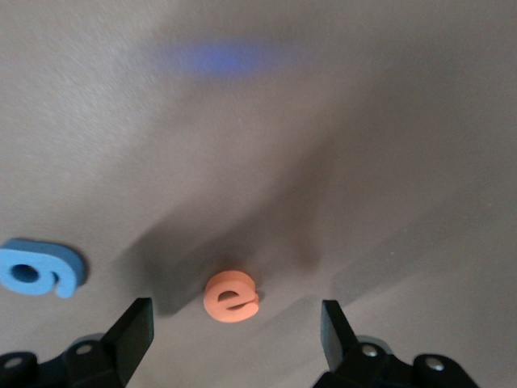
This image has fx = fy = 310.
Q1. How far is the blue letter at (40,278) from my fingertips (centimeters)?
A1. It measures 9cm.

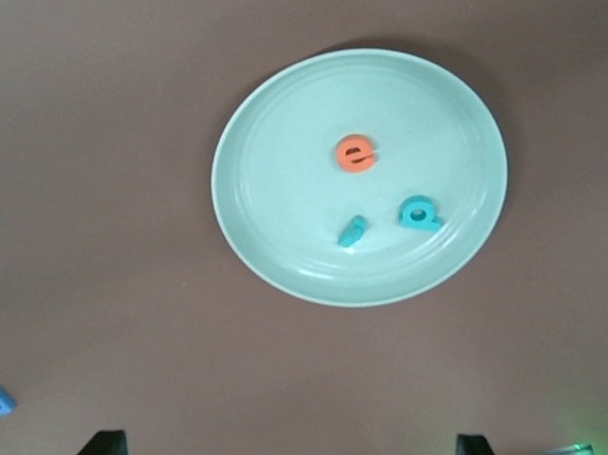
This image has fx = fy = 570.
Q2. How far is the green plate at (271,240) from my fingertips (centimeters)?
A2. It measures 27cm.

